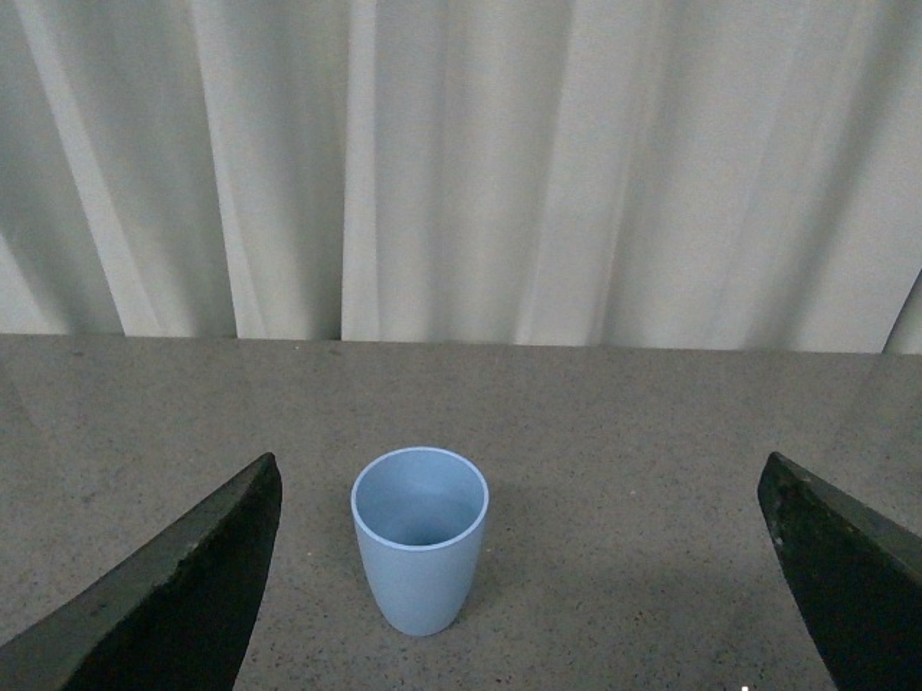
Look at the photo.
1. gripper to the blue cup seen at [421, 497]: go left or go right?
Left.
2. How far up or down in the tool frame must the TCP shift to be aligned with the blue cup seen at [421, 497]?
Down: 8.0 in.
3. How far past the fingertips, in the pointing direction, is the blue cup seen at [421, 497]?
8.0 in.
